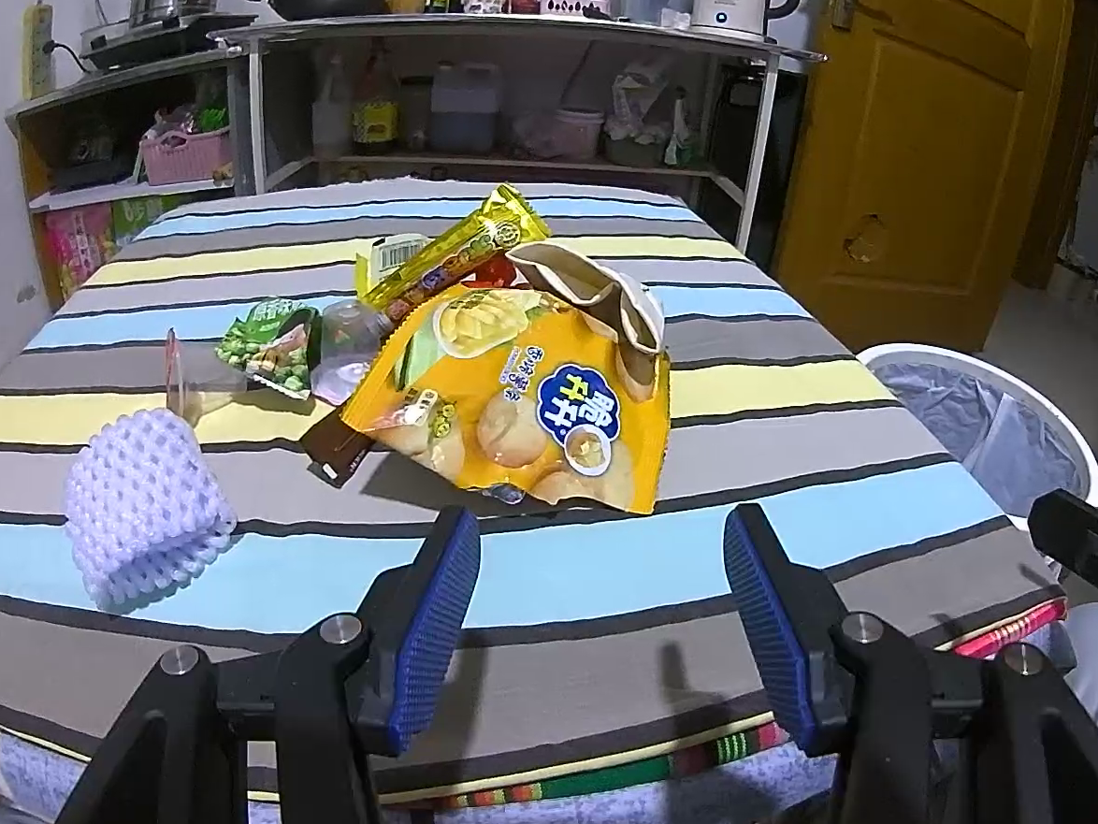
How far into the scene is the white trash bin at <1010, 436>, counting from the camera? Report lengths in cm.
Maybe 43.6 centimetres.
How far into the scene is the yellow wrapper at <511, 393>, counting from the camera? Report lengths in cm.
Maybe 21.7 centimetres.
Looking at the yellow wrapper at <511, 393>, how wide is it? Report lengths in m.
About 0.120 metres across.
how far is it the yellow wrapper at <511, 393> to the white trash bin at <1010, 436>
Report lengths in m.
They're about 0.470 metres apart.
